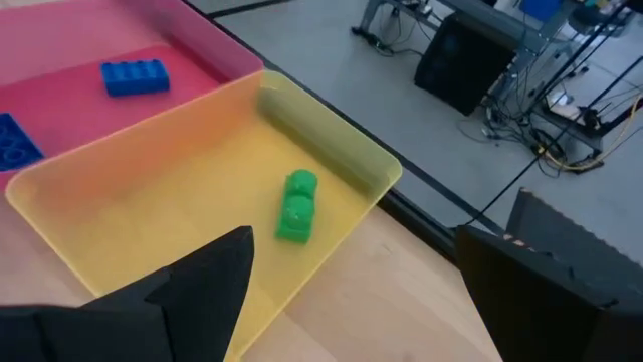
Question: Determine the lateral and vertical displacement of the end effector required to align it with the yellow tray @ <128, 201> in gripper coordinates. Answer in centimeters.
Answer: 18.1 to the left, 5.9 down

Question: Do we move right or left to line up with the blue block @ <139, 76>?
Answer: left

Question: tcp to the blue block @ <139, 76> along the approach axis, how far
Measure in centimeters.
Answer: 27.0

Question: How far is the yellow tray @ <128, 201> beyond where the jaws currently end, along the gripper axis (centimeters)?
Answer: 16.3

